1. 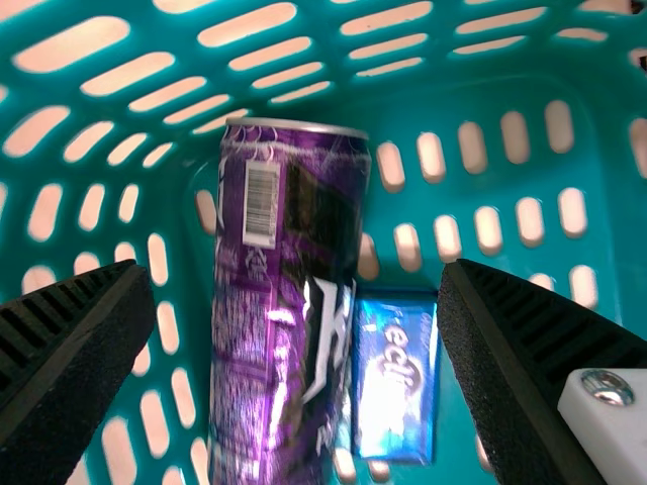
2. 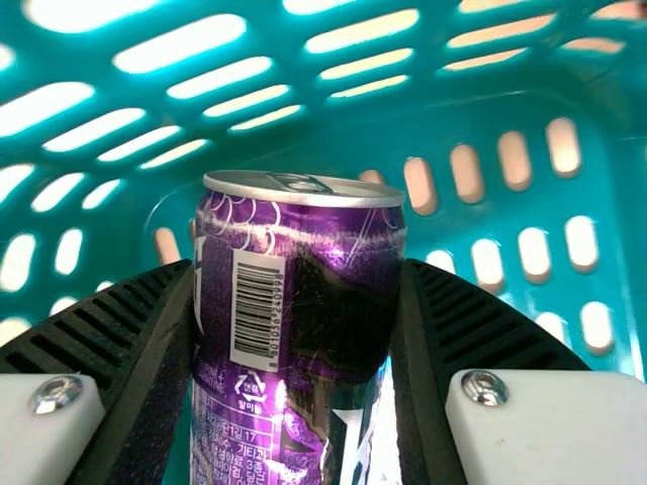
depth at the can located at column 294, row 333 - 3.6 inches
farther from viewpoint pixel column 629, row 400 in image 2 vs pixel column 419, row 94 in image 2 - Pixel column 419, row 94 in image 2
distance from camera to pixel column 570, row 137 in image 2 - 5.7 inches
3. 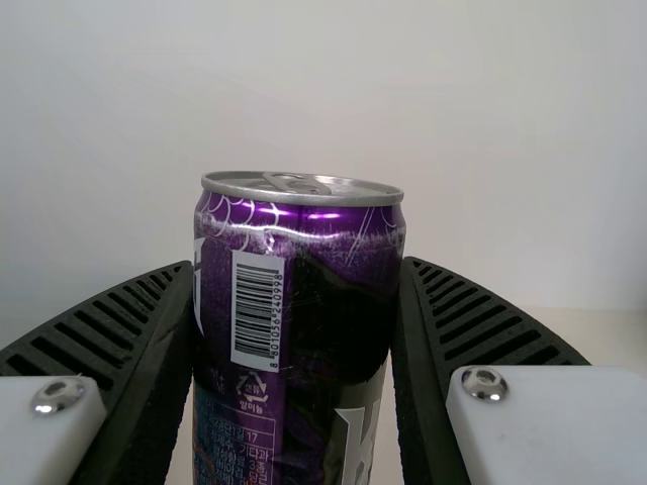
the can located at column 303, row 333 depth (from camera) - 3.5 inches
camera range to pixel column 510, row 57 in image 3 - 9.8 inches
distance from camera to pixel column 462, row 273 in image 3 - 14.2 inches
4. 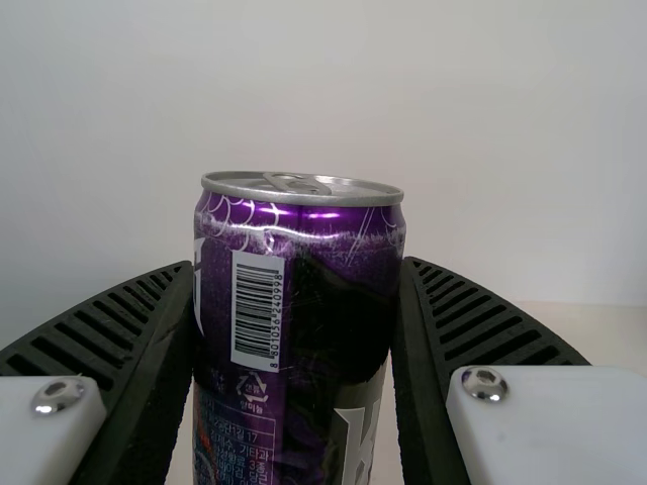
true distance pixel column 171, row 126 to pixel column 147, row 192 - 2.2 inches
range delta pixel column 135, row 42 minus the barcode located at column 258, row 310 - 5.3 inches
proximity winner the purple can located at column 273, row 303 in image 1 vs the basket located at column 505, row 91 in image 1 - The purple can
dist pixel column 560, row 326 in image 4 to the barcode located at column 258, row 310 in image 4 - 13.2 inches
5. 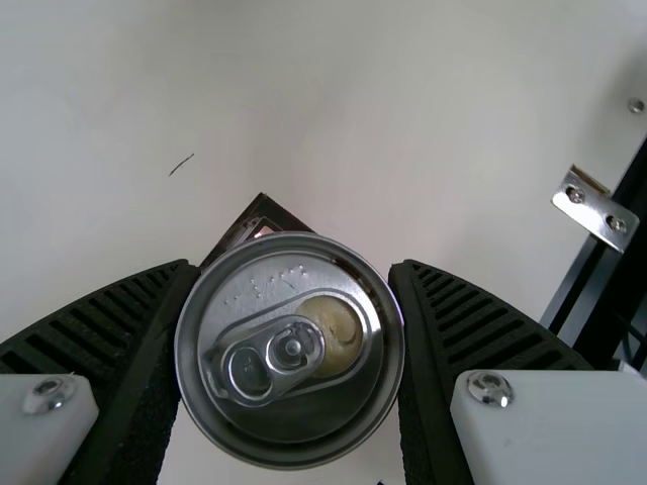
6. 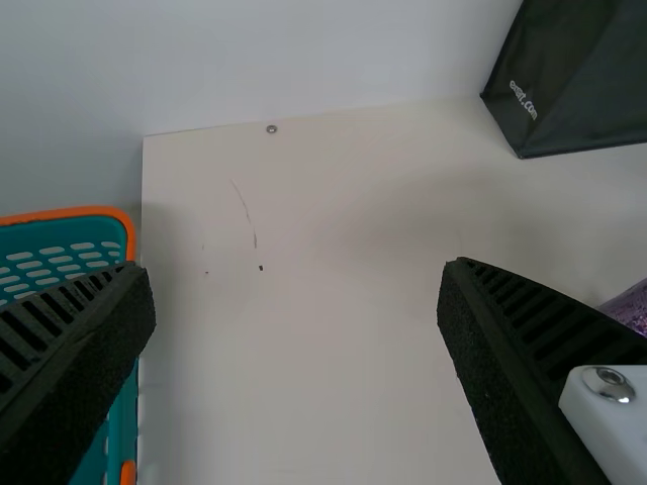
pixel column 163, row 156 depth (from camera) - 19.7 inches
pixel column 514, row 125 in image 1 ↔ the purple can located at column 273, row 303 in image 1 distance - 4.9 inches
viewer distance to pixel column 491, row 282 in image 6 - 4.0 inches
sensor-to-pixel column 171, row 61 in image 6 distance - 17.2 inches
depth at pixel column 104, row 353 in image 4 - 3.2 inches
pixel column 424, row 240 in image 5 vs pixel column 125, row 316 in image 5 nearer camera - Pixel column 125, row 316 in image 5
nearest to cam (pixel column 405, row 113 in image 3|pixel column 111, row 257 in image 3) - Pixel column 405, row 113 in image 3
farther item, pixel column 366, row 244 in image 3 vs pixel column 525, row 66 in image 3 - Pixel column 525, row 66 in image 3
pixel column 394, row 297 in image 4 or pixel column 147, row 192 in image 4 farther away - Pixel column 147, row 192 in image 4
